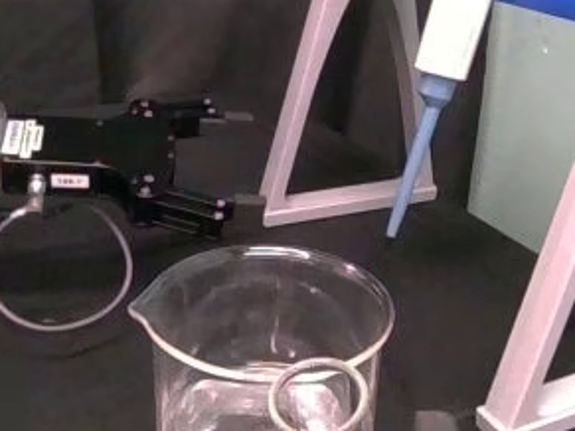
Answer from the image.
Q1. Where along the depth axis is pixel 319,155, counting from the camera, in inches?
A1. ~30.2 in.

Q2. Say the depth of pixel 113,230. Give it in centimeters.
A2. ~59.3 cm.

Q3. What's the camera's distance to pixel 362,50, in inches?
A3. ~39.7 in.

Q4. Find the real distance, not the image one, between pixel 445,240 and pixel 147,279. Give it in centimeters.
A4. ~23.8 cm.

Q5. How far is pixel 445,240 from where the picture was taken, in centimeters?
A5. ~61.8 cm.

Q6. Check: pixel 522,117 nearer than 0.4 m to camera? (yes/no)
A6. No.

